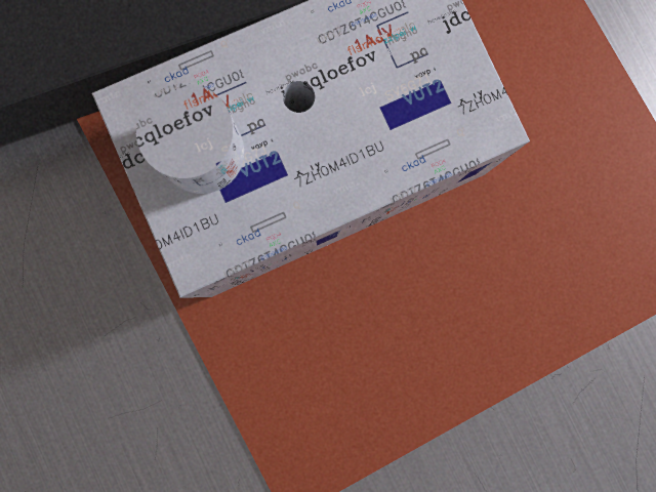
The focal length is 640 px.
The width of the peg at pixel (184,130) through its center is 30 mm.
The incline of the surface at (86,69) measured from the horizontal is 1°.
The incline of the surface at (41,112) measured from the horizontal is 90°.
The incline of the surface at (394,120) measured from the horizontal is 0°.
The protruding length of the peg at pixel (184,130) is 30 mm.
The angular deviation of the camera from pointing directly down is 5°.
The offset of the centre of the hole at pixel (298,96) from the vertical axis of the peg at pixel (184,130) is 40 mm.
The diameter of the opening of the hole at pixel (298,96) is 12 mm.
